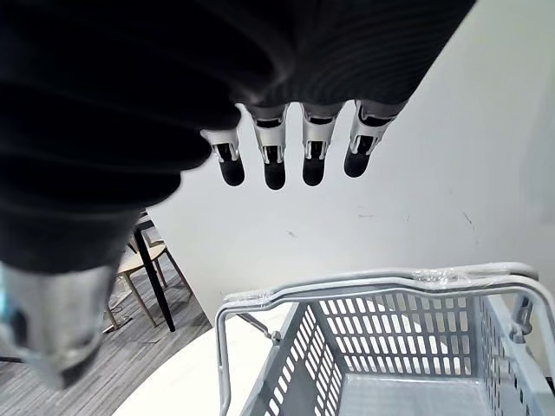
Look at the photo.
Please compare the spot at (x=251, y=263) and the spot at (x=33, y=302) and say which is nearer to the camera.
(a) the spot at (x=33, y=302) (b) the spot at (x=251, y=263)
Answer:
a
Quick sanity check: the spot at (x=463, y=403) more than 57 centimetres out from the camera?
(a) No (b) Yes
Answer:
a
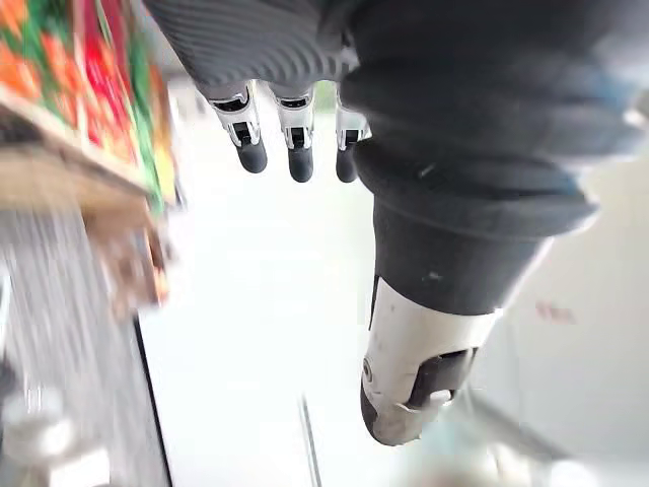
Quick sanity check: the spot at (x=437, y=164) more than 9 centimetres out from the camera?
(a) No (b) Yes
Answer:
a
